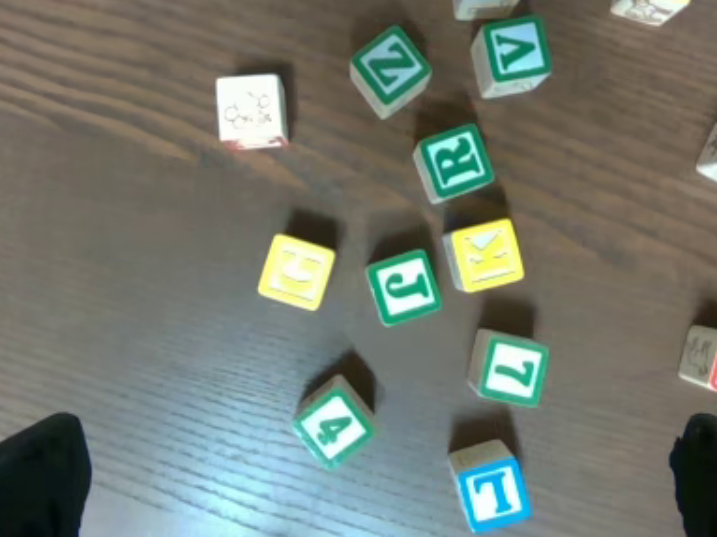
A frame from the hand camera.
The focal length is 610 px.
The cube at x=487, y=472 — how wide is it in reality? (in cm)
~3.2 cm
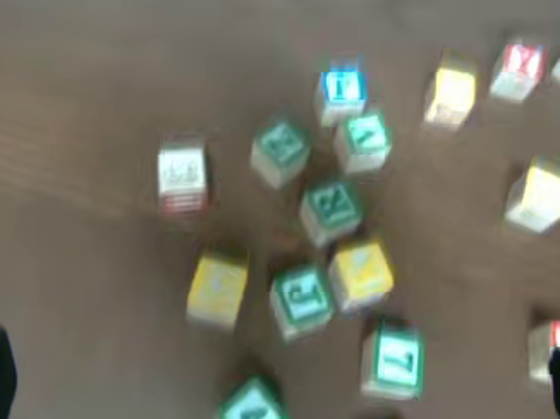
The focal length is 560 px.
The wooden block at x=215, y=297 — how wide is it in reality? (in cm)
~3.1 cm
